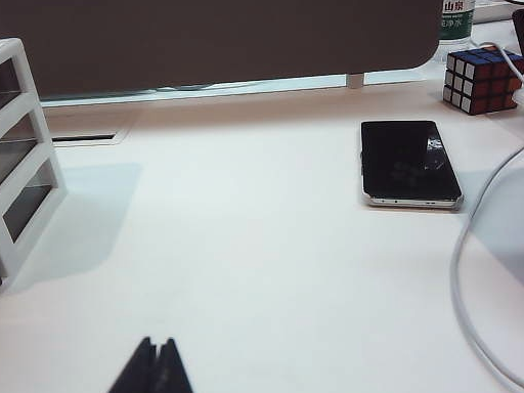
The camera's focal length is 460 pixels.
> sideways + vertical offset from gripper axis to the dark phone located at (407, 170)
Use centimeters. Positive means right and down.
[19, 13]
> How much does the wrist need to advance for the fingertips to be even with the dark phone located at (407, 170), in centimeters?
30
